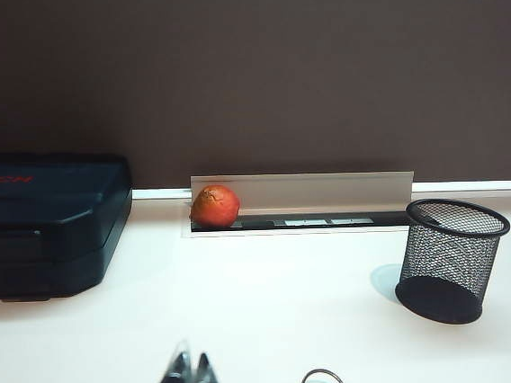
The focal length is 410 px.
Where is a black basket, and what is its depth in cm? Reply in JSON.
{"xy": [453, 234], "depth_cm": 36.7}
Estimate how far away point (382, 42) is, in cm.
62.4
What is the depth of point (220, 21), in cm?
59.3
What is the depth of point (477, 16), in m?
0.619
